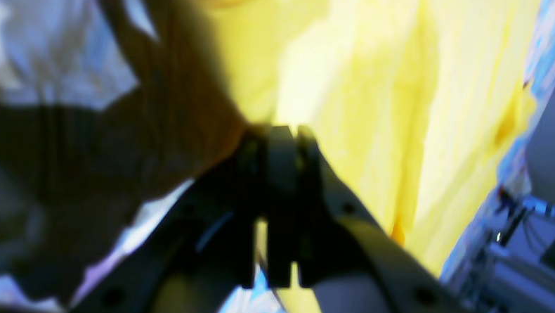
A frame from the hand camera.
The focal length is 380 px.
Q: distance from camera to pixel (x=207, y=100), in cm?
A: 11.4
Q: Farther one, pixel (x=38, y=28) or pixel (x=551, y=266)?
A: pixel (x=551, y=266)
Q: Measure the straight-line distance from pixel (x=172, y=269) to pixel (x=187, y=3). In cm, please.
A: 6.9
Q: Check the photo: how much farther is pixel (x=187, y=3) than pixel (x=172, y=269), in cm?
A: 3.1
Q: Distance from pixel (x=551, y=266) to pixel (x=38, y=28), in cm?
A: 205.3
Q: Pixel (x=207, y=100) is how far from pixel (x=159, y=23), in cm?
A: 2.5
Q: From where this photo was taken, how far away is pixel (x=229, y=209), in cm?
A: 9.0
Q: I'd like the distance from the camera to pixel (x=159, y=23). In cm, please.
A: 10.0
